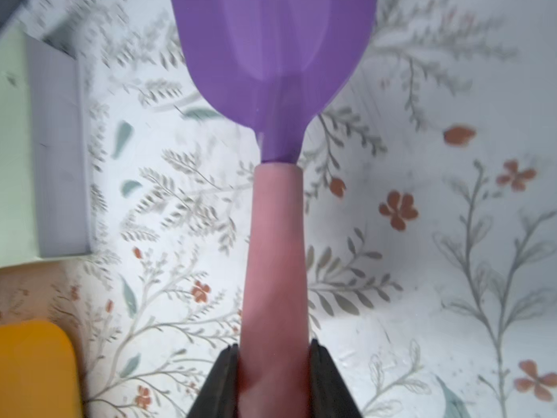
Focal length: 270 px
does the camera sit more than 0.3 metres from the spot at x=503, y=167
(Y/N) N
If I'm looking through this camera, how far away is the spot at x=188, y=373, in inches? 6.9 inches
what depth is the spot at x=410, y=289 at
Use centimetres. 12.6 centimetres
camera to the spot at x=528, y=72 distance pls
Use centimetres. 11.2 centimetres
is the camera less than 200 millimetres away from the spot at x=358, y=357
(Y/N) Y
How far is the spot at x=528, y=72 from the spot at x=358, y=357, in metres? 0.139 metres
